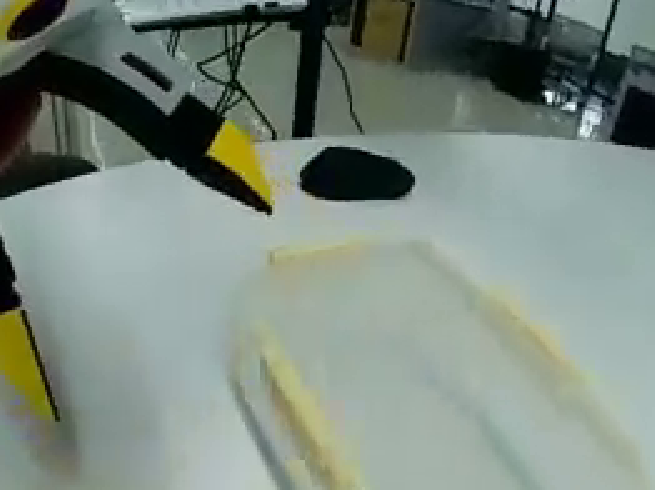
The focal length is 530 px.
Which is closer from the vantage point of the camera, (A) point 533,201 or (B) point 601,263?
(B) point 601,263

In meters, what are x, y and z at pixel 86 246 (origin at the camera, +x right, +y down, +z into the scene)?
(-0.186, -0.009, 0.383)

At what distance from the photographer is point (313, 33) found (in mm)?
800

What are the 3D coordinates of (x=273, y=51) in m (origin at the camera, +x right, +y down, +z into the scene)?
(-0.459, -1.661, 4.228)

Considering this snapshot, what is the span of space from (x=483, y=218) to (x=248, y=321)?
256 millimetres

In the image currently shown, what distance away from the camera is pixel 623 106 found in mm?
3727

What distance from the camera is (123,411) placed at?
0.812 feet

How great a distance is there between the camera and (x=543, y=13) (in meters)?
4.44

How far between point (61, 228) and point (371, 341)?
279 mm

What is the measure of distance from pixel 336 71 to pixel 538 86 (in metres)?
1.79

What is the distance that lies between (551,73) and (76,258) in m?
4.95

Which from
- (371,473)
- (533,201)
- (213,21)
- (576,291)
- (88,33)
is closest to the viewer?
(88,33)

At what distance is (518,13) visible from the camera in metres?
4.54

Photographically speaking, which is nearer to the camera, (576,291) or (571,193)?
(576,291)

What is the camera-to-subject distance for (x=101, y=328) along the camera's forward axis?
302mm

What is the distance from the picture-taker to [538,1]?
4.48 metres

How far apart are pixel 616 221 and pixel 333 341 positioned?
0.40 m

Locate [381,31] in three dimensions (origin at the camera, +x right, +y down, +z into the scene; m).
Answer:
(0.454, -2.072, 4.719)

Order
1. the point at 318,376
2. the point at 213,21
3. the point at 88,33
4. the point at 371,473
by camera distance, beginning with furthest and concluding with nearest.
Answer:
the point at 213,21 > the point at 318,376 > the point at 371,473 > the point at 88,33

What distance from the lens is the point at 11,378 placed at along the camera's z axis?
0.17 meters

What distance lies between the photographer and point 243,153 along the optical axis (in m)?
0.24

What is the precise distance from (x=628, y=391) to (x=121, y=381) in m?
0.31

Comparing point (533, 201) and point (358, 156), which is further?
point (533, 201)
